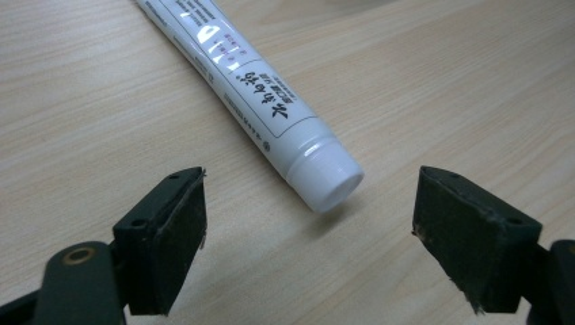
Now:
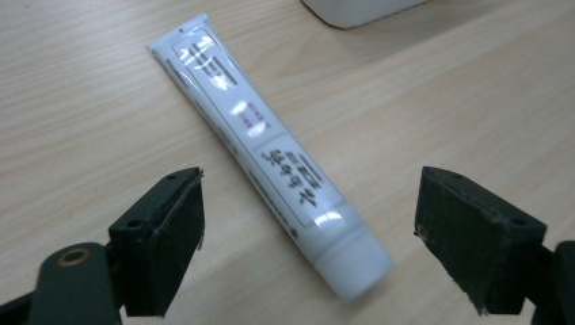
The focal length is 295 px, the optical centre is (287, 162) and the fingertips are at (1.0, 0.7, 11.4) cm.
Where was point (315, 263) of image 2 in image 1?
[286, 175]
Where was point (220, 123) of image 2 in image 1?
[197, 54]
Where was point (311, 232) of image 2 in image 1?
[282, 140]
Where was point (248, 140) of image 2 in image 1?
[224, 65]
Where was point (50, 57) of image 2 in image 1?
out of view
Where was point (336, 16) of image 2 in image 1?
out of view
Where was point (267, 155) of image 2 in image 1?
[242, 76]
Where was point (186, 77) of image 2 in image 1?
[164, 15]
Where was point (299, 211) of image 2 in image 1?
[271, 124]
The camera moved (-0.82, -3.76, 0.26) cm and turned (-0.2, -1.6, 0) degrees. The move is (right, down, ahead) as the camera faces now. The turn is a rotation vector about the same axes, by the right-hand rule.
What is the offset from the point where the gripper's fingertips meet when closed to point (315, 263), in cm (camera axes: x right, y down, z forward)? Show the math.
Match in image 1: (286, 175)
Lens distortion: small
With the camera's turn undone = (286, 175) rotated by (0.2, 1.6, 0) degrees = (294, 174)
Disparity in y = 174 - 263 = -89 px
Pixels from centre = 174 - 162 = 12 px
Depth = (focal length · move down - pixels from centre · move ahead) / disparity = (295 · (-3.76) - 12 · 0.26) / (-89) = (-1109.2 - 3.12) / (-89) = -1112.32 / (-89) = 12.5 cm
Right of the camera = (x - centre x) · depth / focal length = (315 - 287) · 12.5 / 295 = 1.2 cm
Down from the camera = (y - centre y) · depth / focal length = (263 - 162) · 12.5 / 295 = 4.3 cm
From the fingertips = (right, down, depth) - fingertips = (1.2, 4.3, 12.5) - (1.0, 0.7, 11.4) = (0.2, 3.6, 1.1) cm
If I closed now, would that point be between the fingertips? no
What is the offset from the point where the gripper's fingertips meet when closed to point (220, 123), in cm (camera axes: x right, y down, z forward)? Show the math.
Match in image 1: (197, 54)
Lens distortion: small
With the camera's turn undone = (197, 54) rotated by (0.2, 1.6, 0) degrees = (206, 54)
Disparity in y = 54 - 123 = -69 px
Pixels from centre = 54 - 162 = -108 px
Depth = (focal length · move down - pixels from centre · move ahead) / disparity = (295 · (-3.76) - (-108) · 0.26) / (-69) = (-1109.2 - (-28.08)) / (-69) = -1081.12 / (-69) = 15.7 cm
Right of the camera = (x - centre x) · depth / focal length = (220 - 287) · 15.7 / 295 = -3.6 cm
Down from the camera = (y - centre y) · depth / focal length = (123 - 162) · 15.7 / 295 = -2.1 cm
From the fingertips = (right, down, depth) - fingertips = (-3.6, -2.1, 15.7) - (1.0, 0.7, 11.4) = (-4.6, -2.8, 4.3) cm
If I closed now, would that point be between the fingertips? no
